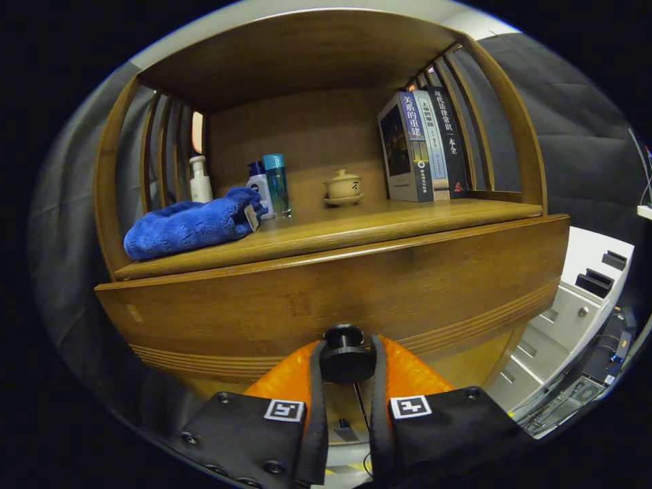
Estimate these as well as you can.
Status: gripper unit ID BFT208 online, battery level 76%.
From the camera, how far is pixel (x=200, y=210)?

22.1 centimetres

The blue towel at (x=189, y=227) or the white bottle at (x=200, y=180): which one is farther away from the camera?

The white bottle

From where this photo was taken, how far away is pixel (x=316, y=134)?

49.9 centimetres

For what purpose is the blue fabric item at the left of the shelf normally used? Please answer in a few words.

Drying or wiping things

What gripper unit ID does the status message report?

The status message reports the gripper unit ID as BFT208.

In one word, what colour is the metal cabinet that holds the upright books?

Wooden

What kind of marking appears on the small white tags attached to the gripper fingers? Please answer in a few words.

Black-and-white square marker patterns

